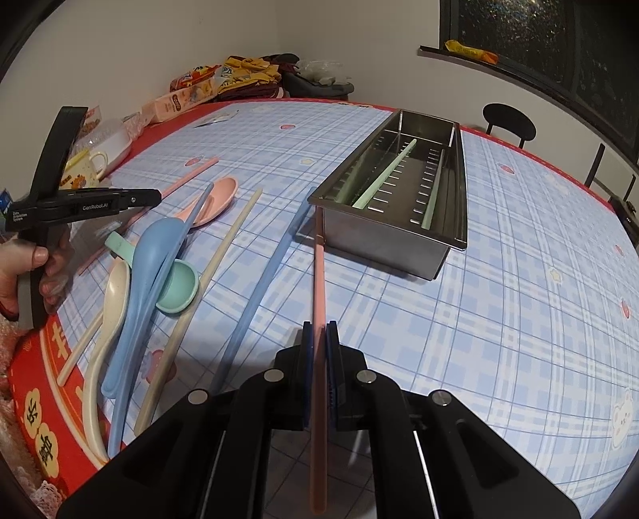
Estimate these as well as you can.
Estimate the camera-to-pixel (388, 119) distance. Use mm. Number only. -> 258
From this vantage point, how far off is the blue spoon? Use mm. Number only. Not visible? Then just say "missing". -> 144
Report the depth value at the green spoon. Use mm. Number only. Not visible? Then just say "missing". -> 144
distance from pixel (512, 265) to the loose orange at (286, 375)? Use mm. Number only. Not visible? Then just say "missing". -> missing
